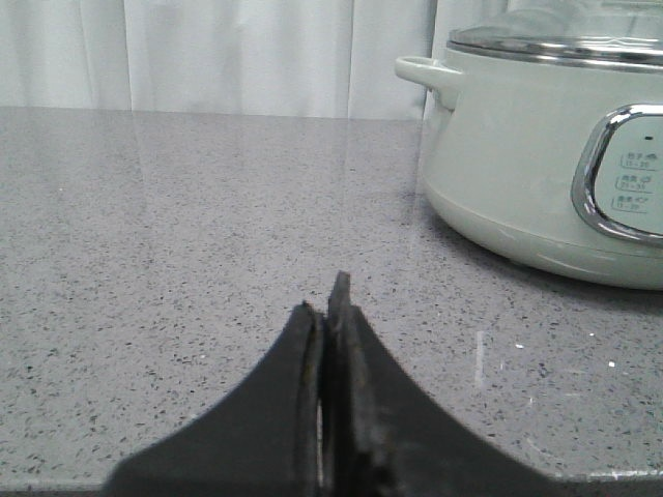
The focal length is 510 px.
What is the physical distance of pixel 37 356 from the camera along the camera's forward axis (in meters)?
0.242

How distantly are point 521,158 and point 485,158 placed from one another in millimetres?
25

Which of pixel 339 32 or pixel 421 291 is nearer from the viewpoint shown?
pixel 421 291

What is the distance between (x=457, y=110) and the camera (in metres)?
0.335

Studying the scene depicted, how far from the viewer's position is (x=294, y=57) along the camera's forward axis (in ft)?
2.418

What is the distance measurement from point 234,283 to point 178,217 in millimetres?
116

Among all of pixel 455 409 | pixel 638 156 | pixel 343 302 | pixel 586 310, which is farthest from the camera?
pixel 586 310

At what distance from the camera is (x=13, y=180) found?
0.465 m

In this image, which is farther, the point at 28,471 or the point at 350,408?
the point at 28,471

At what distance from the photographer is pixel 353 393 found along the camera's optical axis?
3.28 inches

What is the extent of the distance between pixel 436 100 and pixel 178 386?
249mm

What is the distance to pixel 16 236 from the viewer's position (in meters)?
0.360

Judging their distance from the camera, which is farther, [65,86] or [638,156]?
[65,86]

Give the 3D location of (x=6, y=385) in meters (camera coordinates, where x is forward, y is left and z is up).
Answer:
(0.223, 0.142, -0.070)

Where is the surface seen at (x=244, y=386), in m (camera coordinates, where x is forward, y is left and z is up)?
(0.081, 0.014, -0.026)

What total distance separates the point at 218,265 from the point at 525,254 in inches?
7.66

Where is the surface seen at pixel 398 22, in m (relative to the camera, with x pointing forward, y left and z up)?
(0.721, -0.093, 0.287)

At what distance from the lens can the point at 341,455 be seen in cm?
8.3

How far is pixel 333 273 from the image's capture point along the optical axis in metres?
0.325

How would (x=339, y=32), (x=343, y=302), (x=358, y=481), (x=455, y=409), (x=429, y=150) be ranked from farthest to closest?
1. (x=339, y=32)
2. (x=429, y=150)
3. (x=455, y=409)
4. (x=343, y=302)
5. (x=358, y=481)

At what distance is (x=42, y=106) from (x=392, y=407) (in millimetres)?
830

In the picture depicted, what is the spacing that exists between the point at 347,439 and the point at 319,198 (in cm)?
37.9

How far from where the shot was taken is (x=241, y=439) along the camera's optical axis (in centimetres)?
6.4
